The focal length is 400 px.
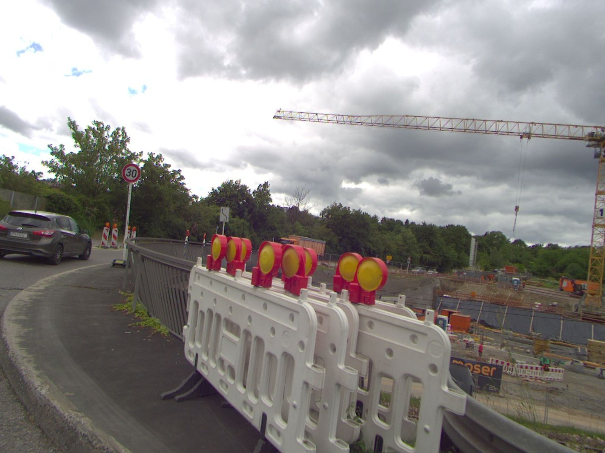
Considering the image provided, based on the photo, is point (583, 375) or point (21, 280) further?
point (583, 375)

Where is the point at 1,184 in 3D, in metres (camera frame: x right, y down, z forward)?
(-21.06, -2.84, 26.72)

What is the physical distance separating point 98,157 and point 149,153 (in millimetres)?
9083

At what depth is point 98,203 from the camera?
34757 millimetres

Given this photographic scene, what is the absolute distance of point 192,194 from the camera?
164ft

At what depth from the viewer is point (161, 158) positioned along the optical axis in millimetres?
45385

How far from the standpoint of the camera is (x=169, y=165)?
44.7 metres

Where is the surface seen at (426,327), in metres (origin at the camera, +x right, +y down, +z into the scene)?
(15.01, 11.94, 48.77)

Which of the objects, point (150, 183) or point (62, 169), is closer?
point (62, 169)

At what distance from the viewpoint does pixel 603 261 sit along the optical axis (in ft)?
205

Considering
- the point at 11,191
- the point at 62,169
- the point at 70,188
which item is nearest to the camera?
the point at 11,191

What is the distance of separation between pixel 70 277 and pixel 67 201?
83.4ft

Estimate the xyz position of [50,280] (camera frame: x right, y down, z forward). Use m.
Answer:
(-5.21, 1.08, 7.91)

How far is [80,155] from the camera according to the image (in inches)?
1407

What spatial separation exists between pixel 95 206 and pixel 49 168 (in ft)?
20.9

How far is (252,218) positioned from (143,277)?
56689 mm

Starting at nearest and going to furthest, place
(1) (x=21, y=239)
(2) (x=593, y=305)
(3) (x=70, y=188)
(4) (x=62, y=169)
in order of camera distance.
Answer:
(1) (x=21, y=239) → (4) (x=62, y=169) → (3) (x=70, y=188) → (2) (x=593, y=305)

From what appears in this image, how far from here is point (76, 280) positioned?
848 centimetres

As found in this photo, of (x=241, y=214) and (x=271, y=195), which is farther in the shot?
(x=271, y=195)

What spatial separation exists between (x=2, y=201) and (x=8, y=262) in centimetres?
1993

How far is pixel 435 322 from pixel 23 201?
45.2 metres

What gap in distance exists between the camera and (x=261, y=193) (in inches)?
2703

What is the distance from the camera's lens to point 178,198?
48083mm
